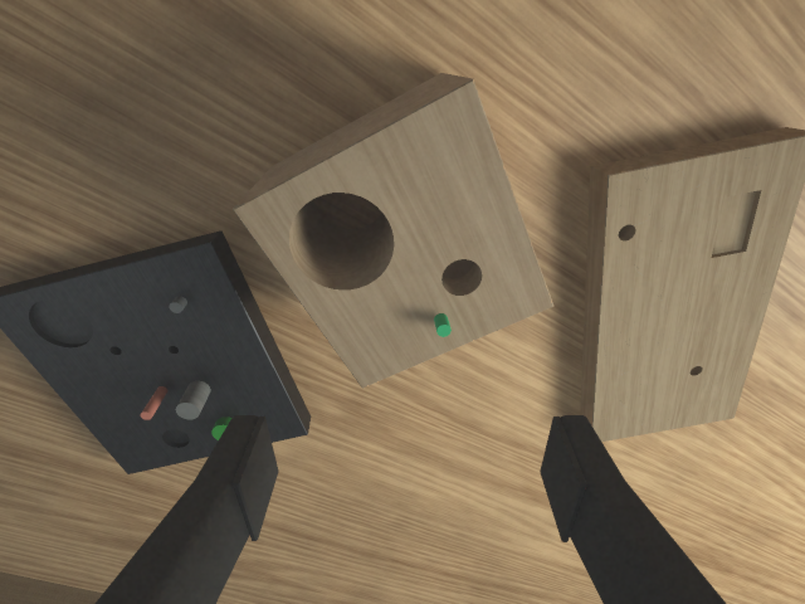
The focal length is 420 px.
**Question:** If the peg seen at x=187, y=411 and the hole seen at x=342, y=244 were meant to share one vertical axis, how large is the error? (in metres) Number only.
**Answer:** 0.15

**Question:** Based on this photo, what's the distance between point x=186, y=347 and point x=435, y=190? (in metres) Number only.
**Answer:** 0.18

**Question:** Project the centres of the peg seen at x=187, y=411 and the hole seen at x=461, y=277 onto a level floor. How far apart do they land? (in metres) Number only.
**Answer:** 0.18

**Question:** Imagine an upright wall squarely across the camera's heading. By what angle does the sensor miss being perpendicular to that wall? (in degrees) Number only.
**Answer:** 30

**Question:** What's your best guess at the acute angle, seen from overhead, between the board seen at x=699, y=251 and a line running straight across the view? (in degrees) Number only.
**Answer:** 80

